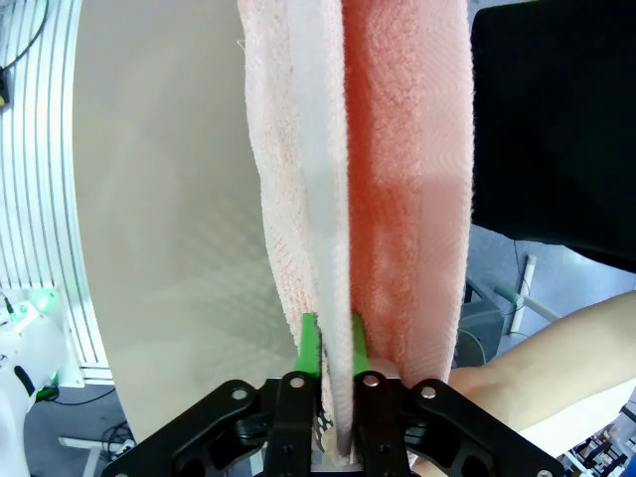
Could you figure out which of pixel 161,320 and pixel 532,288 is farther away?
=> Pixel 532,288.
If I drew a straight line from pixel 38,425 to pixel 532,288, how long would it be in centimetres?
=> Approx. 310.4 cm.
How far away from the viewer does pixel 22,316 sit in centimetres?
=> Approx. 52.7 cm.
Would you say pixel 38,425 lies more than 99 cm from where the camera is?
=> Yes.
